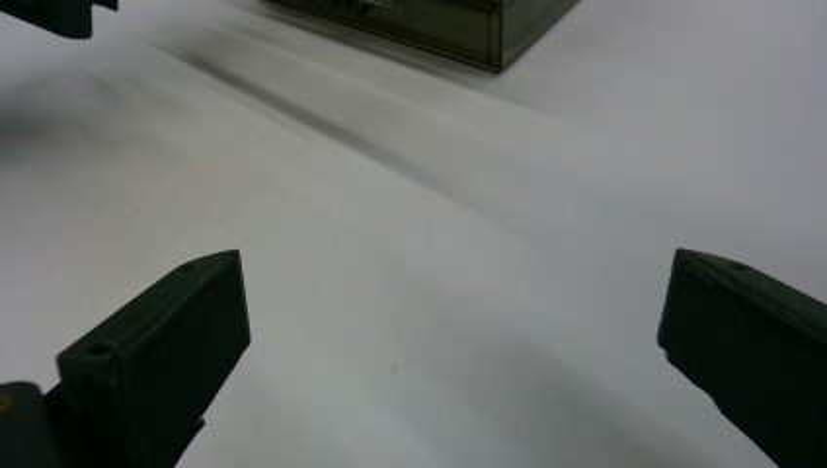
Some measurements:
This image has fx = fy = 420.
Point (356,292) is 0 centimetres above the table.
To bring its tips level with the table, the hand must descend 5 centimetres.
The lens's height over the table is 14 centimetres.
